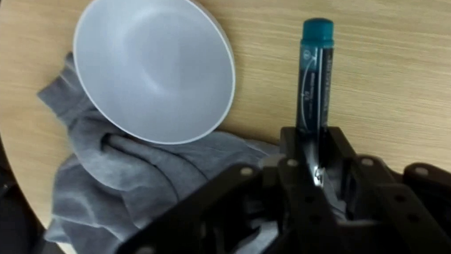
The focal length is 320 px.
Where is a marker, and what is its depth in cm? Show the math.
Location: (316, 44)
Endpoints: (297, 100), (328, 102)
Span in pixels = sqrt((328 - 297)**2 + (102 - 100)**2) = 31 px
Actual span ~ 1.5 cm
Depth = focal length * actual span / span in pixels = 320 * 1.5 / 31 = 15.5 cm
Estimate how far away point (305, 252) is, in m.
0.07
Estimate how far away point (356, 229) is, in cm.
9.3
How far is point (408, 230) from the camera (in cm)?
8.3
